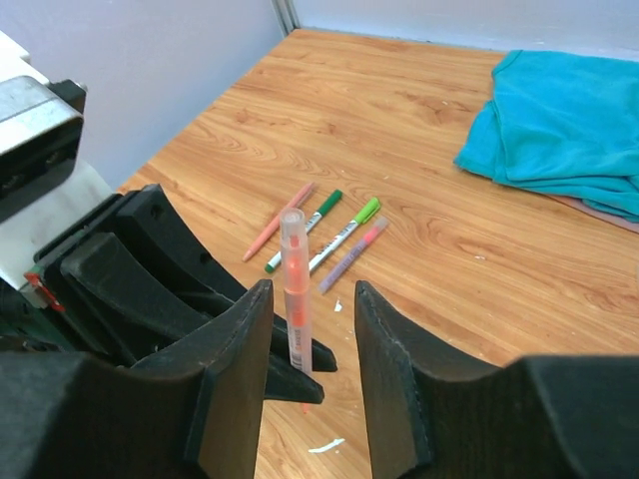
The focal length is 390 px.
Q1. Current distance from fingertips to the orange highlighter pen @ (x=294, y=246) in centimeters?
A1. 2.4 cm

